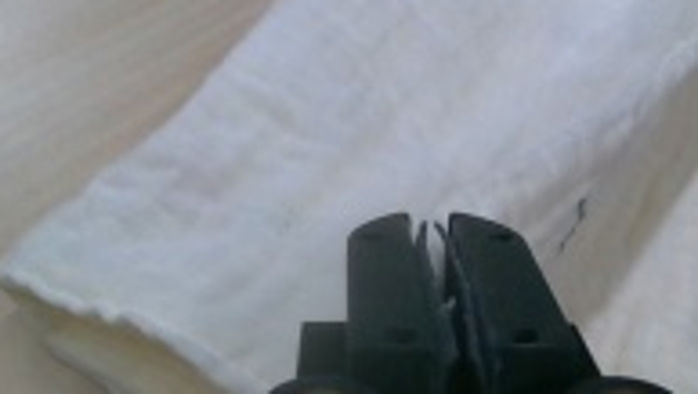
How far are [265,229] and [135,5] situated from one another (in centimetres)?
11.5

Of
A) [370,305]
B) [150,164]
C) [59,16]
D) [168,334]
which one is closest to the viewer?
[370,305]

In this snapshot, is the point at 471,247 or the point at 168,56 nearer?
the point at 471,247

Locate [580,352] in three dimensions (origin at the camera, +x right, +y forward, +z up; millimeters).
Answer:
(23, 77, -15)

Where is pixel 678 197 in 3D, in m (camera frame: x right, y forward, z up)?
(0.085, 0.203, 0.000)

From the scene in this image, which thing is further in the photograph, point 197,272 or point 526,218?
point 526,218

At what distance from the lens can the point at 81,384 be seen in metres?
0.158

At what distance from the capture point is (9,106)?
0.205m

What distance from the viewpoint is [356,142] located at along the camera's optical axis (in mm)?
176

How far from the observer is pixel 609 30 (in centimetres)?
22.4

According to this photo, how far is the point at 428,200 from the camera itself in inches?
6.70

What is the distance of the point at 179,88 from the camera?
21.7cm

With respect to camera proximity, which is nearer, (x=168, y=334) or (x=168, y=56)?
(x=168, y=334)

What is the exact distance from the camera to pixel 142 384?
0.142m

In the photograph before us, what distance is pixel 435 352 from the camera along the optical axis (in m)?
0.078

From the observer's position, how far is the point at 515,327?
0.260 feet

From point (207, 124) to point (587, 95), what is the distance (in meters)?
0.097

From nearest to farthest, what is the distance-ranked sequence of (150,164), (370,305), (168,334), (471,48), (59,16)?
(370,305) → (168,334) → (150,164) → (471,48) → (59,16)

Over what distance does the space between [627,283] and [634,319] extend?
0.037ft

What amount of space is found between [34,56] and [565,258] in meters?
0.153

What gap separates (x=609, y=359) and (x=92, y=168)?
5.12 inches

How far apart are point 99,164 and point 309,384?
0.452ft

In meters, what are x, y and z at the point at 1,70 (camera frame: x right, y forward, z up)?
(-0.094, 0.214, 0.034)
